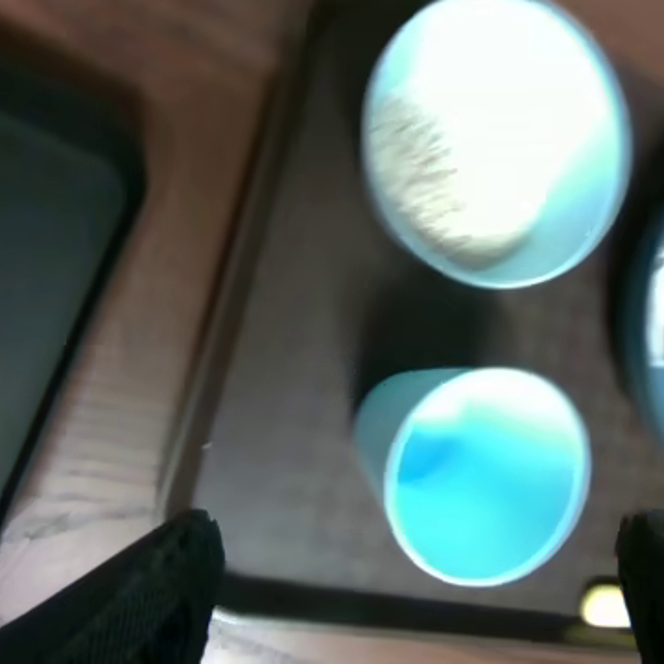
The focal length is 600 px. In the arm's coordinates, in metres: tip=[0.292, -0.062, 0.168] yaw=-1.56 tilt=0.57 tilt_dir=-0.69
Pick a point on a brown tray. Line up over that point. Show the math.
Brown tray: at (336, 314)
Where the gripper would land: (258, 398)
Error right in the picture ≈ 0.034 m
Error up in the picture ≈ 0.038 m
Picture right, in the arm's axes = (cos(yaw), sin(yaw)) = (cos(-1.56), sin(-1.56)) = (0.011, -1.000)
Picture up, in the arm's axes = (-sin(yaw), cos(yaw)) = (1.000, 0.011)
Move = error right × picture right + error up × picture up = 0.034 × (0.011, -1.000) + 0.038 × (1.000, 0.011) = (0.038, -0.034) m
Target = tip + move = (0.292, -0.062) + (0.038, -0.034) = (0.330, -0.096) m
Length of the move = √(0.038² + (-0.034)²) = 0.051 m
Lined up before moving (within 0.02 m)? 0.051 ≥ 0.02, so no
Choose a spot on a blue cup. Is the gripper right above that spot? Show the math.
Blue cup: at (473, 441)
Where the gripper would land: (258, 398)
Error right in the picture ≈ 0.096 m
Error up in the picture ≈ -0.022 m
Picture right, in the arm's axes = (cos(yaw), sin(yaw)) = (cos(-1.56), sin(-1.56)) = (0.011, -1.000)
Picture up, in the arm's axes = (-sin(yaw), cos(yaw)) = (1.000, 0.011)
Move = error right × picture right + error up × picture up = 0.096 × (0.011, -1.000) + (-0.022) × (1.000, 0.011) = (-0.021, -0.096) m
Target = tip + move = (0.292, -0.062) + (-0.021, -0.096) = (0.271, -0.158) m
Length of the move = √((-0.021)² + (-0.096)²) = 0.098 m
Lined up (within 0.02 m)? 0.098 ≥ 0.02, so no
